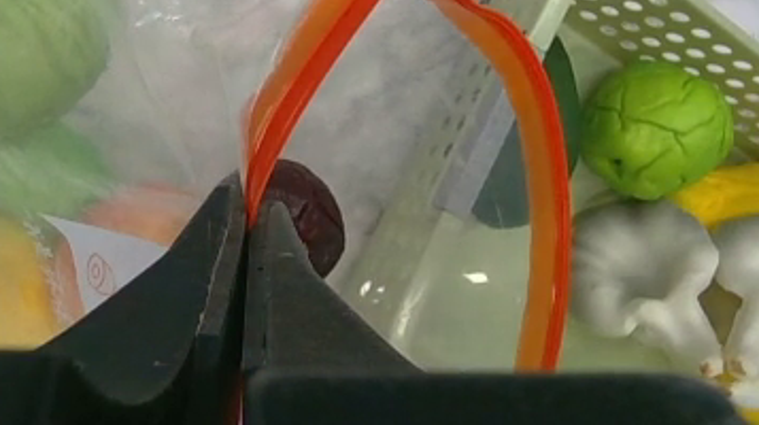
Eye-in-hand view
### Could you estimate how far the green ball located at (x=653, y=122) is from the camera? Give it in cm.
39.6 centimetres

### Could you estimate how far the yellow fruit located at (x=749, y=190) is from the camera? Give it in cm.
43.6 centimetres

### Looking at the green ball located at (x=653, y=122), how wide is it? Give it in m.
0.069 metres

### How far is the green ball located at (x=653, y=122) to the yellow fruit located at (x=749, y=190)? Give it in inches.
3.5 inches

